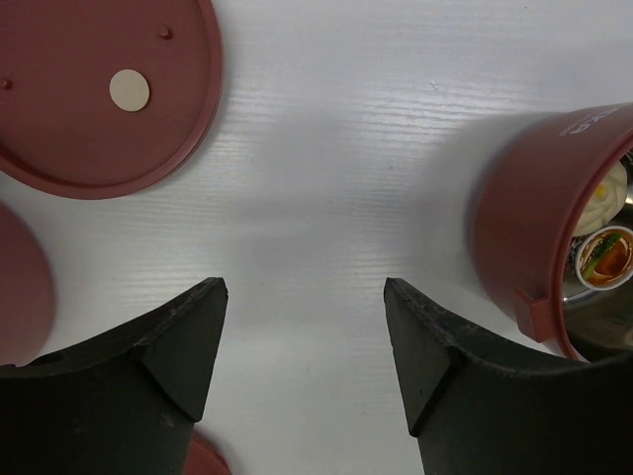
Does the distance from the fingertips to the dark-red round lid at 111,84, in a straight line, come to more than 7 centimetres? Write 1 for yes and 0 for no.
1

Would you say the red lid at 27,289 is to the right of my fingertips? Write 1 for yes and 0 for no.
0

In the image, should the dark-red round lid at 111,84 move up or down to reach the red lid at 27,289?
down

